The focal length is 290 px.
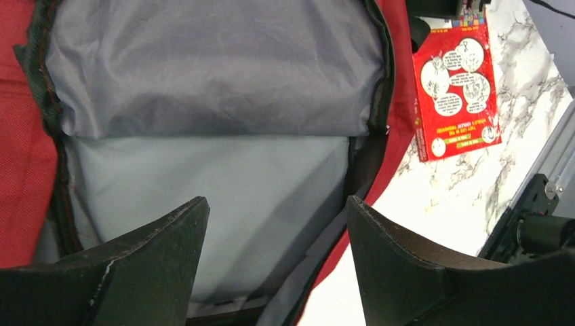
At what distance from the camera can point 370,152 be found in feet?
0.969

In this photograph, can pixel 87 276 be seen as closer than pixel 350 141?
Yes

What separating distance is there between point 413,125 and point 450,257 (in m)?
0.254

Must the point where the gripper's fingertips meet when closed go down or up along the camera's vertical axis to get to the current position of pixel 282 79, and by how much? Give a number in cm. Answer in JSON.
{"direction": "up", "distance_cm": 9.2}

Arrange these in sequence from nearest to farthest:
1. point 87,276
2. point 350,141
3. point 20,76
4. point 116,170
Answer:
1. point 87,276
2. point 20,76
3. point 116,170
4. point 350,141

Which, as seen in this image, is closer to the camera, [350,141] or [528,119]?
[350,141]

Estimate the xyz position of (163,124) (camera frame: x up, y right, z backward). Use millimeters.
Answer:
(31, -95, -219)

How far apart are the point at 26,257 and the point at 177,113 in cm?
13.7

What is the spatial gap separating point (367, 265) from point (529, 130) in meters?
0.519

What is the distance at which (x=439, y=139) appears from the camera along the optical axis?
15.49 inches

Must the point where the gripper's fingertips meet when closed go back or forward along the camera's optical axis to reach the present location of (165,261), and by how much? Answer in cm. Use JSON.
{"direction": "back", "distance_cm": 5.2}

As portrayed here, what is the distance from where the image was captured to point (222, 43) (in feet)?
0.754

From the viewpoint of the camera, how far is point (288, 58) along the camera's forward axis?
0.250 meters

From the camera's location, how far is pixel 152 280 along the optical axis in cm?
8.8

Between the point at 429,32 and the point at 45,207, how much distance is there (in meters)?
0.413

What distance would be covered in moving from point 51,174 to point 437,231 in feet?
1.383

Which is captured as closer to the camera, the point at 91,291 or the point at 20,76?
the point at 91,291

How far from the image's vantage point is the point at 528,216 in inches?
17.38

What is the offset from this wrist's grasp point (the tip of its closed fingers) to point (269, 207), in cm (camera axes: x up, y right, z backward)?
(-2.1, -1.3, -13.7)

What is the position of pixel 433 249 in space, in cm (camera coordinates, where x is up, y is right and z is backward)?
(-2.3, 4.0, -8.2)

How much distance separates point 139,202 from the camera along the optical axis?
0.793 feet

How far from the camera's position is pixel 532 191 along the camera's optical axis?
1.514 ft

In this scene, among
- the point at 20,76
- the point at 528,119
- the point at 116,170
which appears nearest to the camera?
the point at 20,76

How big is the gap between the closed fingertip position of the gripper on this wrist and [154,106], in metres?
0.125

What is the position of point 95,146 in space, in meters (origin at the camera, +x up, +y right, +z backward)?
(0.015, -0.152, -0.226)

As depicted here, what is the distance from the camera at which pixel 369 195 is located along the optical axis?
0.279 metres

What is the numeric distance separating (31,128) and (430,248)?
253 millimetres
